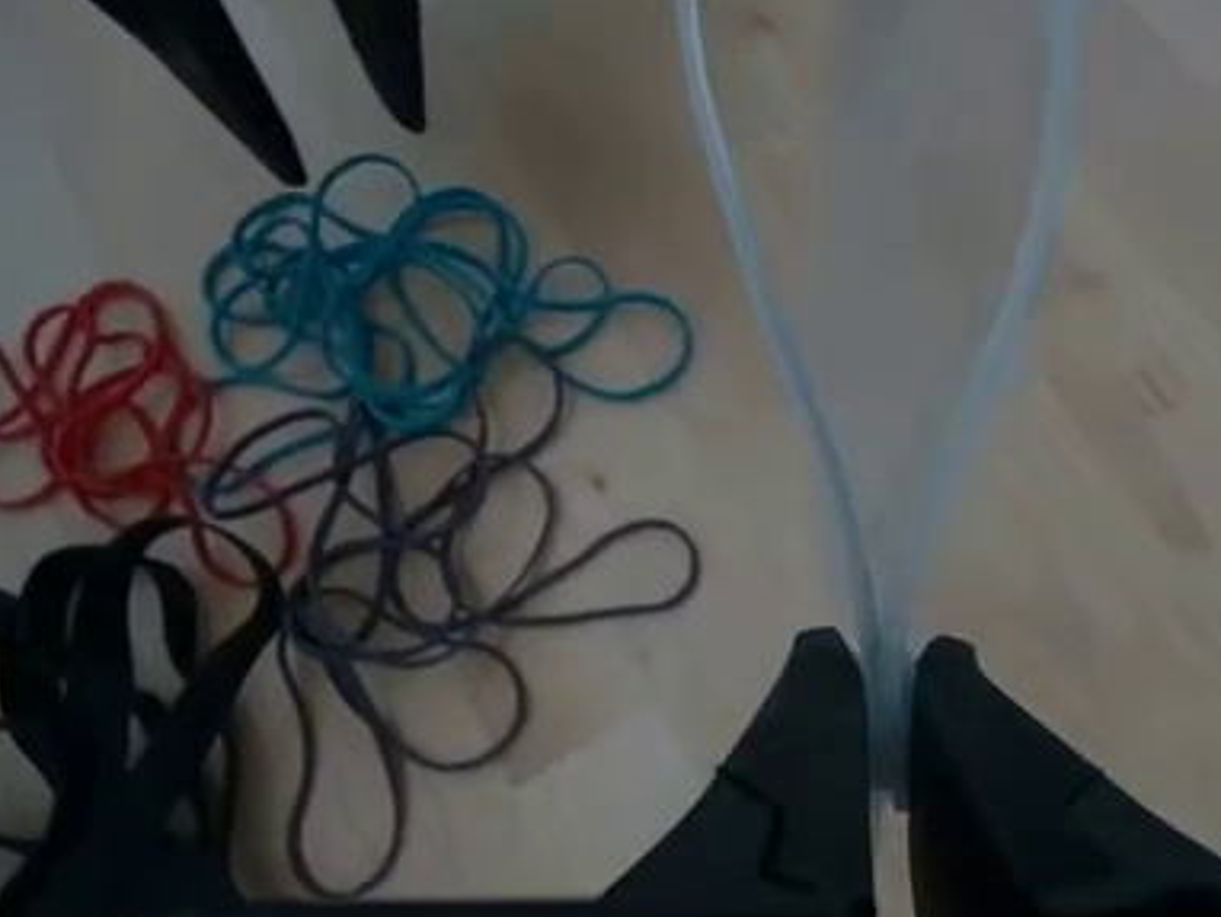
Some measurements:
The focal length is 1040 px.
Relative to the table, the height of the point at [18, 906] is 2.3 cm.
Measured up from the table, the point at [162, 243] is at 0.0 cm.
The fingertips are 14.9 cm off the table.
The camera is 26.0 cm above the table.
